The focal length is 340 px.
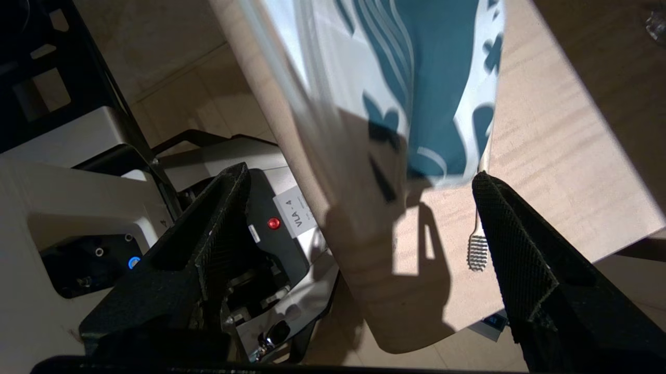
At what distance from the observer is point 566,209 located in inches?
8.93

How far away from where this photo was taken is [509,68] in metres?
0.237

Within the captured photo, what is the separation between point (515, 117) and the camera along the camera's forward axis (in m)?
0.234

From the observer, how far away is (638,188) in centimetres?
22.6

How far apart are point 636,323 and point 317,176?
193mm

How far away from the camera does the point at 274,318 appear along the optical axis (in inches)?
28.67

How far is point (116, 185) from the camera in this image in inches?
12.93

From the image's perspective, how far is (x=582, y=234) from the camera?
0.225m

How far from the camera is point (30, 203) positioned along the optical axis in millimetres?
218

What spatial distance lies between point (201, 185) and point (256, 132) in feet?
1.010

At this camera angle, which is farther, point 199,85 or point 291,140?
point 199,85

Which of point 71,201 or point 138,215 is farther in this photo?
point 138,215

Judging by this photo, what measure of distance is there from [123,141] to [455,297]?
15.34 inches

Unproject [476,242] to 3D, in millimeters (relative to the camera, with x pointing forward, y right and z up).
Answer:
(227, 96, -38)

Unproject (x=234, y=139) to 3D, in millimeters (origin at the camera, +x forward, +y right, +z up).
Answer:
(791, -236, 109)

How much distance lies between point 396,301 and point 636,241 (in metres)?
0.164

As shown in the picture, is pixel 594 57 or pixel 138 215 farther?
pixel 138 215

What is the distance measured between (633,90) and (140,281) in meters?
0.308

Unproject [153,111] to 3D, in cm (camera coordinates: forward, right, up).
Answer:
(107.3, -58.1, 23.8)

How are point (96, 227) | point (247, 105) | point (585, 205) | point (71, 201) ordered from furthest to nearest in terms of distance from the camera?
point (247, 105) → point (96, 227) → point (71, 201) → point (585, 205)

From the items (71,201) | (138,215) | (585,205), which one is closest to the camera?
(585,205)

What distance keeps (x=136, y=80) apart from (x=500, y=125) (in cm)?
117.7

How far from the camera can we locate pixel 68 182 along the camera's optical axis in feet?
0.859
